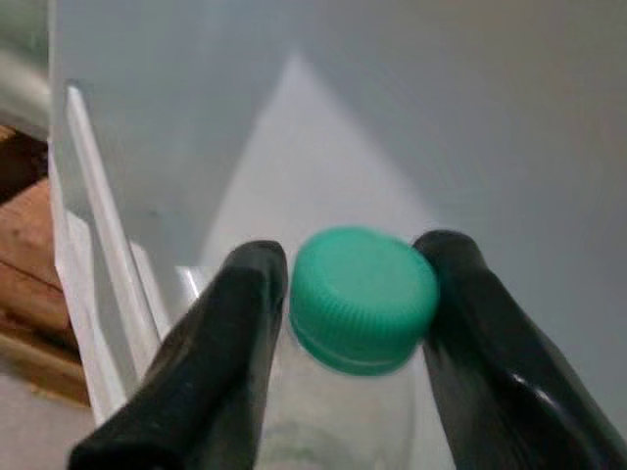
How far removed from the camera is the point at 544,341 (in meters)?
0.065

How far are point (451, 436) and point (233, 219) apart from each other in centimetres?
22.7

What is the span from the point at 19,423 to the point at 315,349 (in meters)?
0.566

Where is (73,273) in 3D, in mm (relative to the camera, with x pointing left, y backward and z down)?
(178, -296, 32)

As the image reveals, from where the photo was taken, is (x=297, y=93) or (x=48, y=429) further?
(x=48, y=429)

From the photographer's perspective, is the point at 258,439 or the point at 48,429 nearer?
the point at 258,439

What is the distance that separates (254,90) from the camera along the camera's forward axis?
239mm

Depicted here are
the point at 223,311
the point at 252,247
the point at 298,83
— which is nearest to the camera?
the point at 223,311

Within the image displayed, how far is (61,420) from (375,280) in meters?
0.570

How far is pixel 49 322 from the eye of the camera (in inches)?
18.13

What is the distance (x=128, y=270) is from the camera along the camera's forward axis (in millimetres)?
165

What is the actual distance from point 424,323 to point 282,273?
31mm

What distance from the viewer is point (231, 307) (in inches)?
2.60

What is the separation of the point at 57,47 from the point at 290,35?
0.134 m

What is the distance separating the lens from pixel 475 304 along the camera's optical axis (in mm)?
69

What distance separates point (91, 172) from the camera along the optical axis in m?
0.207

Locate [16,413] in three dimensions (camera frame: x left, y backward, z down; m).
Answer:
(0.355, -0.476, 0.219)

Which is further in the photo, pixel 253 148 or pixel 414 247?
pixel 253 148

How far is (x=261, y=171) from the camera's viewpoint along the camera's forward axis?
0.834 ft

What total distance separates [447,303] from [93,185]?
0.192m

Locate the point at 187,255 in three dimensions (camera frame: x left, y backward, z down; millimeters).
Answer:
(98, -313, 19)

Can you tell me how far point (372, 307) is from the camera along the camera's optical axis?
7.4 centimetres

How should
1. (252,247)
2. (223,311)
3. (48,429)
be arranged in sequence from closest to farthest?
(223,311), (252,247), (48,429)
